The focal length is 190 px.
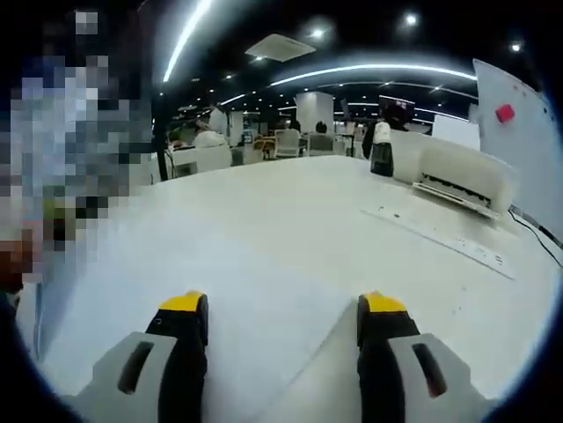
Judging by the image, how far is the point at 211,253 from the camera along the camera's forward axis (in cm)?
16.8

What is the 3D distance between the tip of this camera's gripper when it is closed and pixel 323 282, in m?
0.02

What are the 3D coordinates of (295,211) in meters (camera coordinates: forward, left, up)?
(0.260, -0.018, 0.004)

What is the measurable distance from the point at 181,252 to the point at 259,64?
14.562 ft

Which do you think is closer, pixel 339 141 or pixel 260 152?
pixel 339 141

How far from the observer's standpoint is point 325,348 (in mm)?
84

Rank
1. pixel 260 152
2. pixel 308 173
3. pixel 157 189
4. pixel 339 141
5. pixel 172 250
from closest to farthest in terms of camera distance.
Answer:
pixel 172 250, pixel 157 189, pixel 308 173, pixel 339 141, pixel 260 152

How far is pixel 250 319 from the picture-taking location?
0.10m

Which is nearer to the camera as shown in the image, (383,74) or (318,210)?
(318,210)

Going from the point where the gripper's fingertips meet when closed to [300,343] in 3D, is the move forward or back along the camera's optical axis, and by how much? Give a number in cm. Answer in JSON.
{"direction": "back", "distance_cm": 3.9}

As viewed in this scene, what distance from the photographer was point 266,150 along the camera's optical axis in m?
4.11

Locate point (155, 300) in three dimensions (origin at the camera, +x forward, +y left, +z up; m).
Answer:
(0.107, 0.099, -0.067)

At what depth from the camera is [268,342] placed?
0.09 meters

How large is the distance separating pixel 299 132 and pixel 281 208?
3.67 metres

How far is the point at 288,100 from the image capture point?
4.47 metres

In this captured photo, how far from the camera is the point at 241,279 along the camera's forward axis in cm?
13.8

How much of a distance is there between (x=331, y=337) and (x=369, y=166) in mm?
693

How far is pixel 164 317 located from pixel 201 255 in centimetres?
9.9

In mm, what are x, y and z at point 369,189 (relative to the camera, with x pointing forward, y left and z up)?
(362, -184, 52)

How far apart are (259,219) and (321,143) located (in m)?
2.79

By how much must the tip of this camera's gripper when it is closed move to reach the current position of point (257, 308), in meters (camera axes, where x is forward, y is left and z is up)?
(-0.015, 0.028, -0.008)

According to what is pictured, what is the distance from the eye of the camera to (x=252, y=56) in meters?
2.68

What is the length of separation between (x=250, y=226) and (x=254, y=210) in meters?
0.05

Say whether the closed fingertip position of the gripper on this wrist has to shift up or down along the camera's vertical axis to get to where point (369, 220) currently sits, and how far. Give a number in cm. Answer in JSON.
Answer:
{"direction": "up", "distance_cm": 4.6}

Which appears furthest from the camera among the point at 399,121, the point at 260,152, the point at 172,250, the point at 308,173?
the point at 260,152

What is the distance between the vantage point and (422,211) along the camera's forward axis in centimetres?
26.4

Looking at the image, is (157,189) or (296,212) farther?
(157,189)
